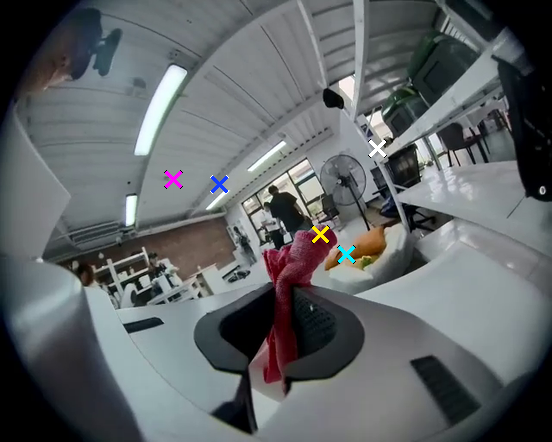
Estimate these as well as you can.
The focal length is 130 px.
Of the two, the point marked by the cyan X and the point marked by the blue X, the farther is the point marked by the blue X.
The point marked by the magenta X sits 2.41 m from the camera.
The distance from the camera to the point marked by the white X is 3.26 m.
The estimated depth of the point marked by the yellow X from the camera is 0.11 m.
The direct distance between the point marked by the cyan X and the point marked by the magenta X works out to 3.62 m.
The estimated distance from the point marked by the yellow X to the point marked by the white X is 4.86 m.
